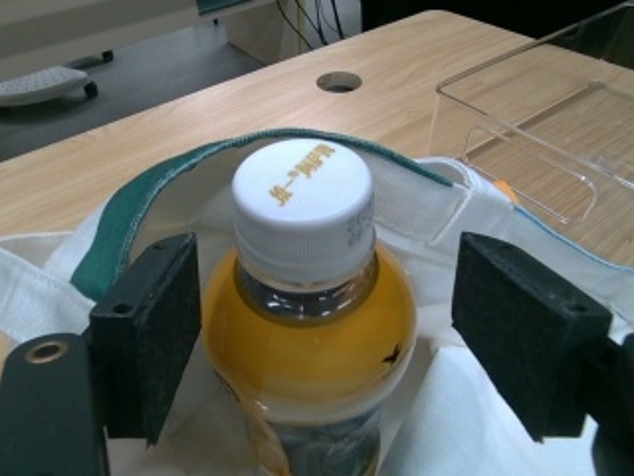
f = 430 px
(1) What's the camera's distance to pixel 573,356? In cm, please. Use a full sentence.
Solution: Pixel 573,356 has a depth from the camera of 7.0 cm.
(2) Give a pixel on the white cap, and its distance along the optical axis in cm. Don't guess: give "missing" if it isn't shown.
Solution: 302,193, 8.5 cm
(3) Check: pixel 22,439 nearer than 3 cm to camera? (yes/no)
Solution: no
